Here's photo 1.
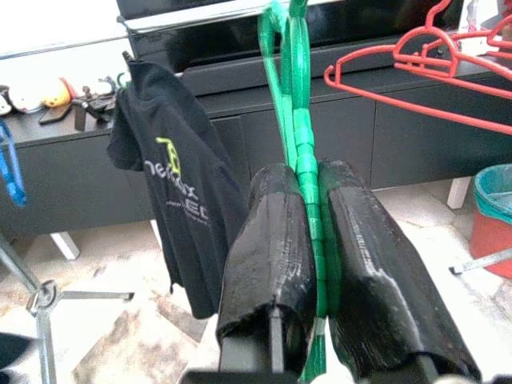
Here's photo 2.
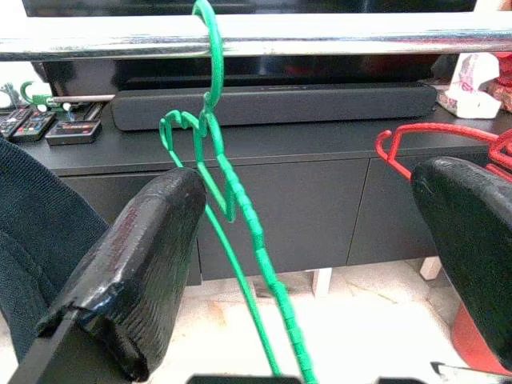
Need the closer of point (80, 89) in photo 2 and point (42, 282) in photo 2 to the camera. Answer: Point (42, 282) in photo 2
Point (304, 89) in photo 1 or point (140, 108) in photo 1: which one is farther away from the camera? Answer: Point (140, 108) in photo 1
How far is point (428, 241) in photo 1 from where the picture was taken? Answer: 44.5 in
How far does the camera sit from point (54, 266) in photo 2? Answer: 6.8 in
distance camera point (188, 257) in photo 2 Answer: 3.3 in
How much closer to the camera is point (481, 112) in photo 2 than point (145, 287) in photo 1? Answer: 11.0 in
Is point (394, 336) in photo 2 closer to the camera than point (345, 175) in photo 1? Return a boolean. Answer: False
